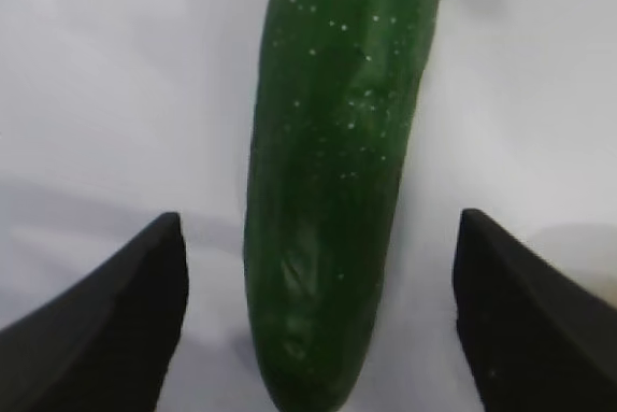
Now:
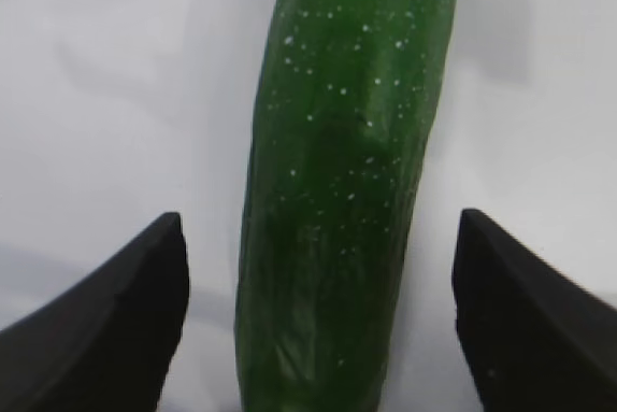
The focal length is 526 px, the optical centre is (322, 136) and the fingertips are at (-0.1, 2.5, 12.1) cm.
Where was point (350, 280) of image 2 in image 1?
[349, 205]
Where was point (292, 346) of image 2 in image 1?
[297, 262]
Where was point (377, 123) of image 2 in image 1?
[375, 57]
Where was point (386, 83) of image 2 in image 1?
[383, 20]
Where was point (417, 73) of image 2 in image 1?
[412, 12]
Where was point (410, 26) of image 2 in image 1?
out of view
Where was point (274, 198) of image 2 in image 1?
[280, 128]
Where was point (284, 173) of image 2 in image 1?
[289, 105]
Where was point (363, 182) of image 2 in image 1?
[362, 112]
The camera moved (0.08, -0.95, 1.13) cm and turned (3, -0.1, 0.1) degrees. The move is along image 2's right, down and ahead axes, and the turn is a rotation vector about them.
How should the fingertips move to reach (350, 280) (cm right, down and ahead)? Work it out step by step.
In image 1: (349, 205)
Lens distortion: small
Corrected for the turn = (349, 205) rotated by (-3, 0.1, -0.1) degrees = (350, 233)
Disparity in y = 233 - 280 = -47 px
Pixels from centre = 233 - 136 = 97 px
Depth = (focal length × move down - pixels from centre × move ahead) / disparity = (526 × (-0.95) - 97 × 1.13) / (-47) = (-499.7 - 109.61) / (-47) = -609.31 / (-47) = 13.0 cm
Right of the camera = (x - centre x) × depth / focal length = (350 - 322) × 13.0 / 526 = 0.7 cm
Down from the camera = (y - centre y) × depth / focal length = (280 - 136) × 13.0 / 526 = 3.6 cm
Offset = (right, down, depth) - fingertips = (0.7, 3.6, 13.0) - (-0.1, 2.5, 12.1) = (0.8, 1.1, 0.9) cm
Would the fingertips close on that exact spot? maybe
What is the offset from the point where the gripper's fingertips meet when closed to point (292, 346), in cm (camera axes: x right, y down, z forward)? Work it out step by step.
In image 1: (297, 262)
Lens distortion: small
Corrected for the turn = (297, 262) rotated by (-3, 0.1, -0.1) degrees = (298, 292)
Disparity in y = 292 - 346 = -54 px
Pixels from centre = 292 - 136 = 156 px
Depth = (focal length × move down - pixels from centre × move ahead) / disparity = (526 × (-0.95) - 156 × 1.13) / (-54) = (-499.7 - 176.28) / (-54) = -675.98 / (-54) = 12.5 cm
Right of the camera = (x - centre x) × depth / focal length = (292 - 322) × 12.5 / 526 = -0.7 cm
Down from the camera = (y - centre y) × depth / focal length = (346 - 136) × 12.5 / 526 = 5.0 cm
Offset = (right, down, depth) - fingertips = (-0.7, 5.0, 12.5) - (-0.1, 2.5, 12.1) = (-0.6, 2.5, 0.4) cm
Would the fingertips close on that exact spot? no
